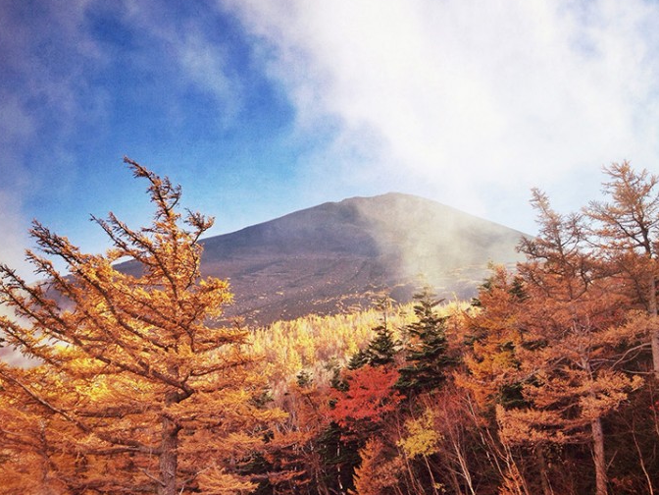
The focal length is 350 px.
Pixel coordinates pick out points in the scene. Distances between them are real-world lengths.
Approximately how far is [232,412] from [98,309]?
4303 millimetres

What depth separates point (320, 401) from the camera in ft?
113

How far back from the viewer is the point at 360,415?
2311 cm

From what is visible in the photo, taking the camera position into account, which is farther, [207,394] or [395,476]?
[395,476]

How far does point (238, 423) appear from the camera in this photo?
10.1 metres

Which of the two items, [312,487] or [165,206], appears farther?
[312,487]

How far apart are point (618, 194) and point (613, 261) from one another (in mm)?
3218

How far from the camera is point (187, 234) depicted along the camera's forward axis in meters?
9.64

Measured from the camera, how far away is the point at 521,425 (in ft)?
45.2

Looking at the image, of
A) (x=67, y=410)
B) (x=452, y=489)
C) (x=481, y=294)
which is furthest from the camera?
(x=481, y=294)

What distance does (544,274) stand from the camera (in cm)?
1389

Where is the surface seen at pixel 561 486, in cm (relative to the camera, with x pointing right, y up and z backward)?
(1125, -1157, -1685)

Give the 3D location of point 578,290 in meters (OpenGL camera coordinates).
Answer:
(9.95, -1.72, -13.82)

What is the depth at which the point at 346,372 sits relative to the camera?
2800cm

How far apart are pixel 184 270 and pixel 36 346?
164 inches

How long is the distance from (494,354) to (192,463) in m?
16.6

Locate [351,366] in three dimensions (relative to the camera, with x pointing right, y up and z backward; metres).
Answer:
(2.02, -10.68, -31.69)

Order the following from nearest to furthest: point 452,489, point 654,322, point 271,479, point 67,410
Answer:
point 67,410 → point 654,322 → point 452,489 → point 271,479

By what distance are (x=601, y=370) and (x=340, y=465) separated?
22.7 m

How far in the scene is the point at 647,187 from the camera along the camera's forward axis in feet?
46.9

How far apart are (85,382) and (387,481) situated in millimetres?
18254

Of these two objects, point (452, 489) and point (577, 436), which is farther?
point (452, 489)

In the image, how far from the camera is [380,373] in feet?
81.1
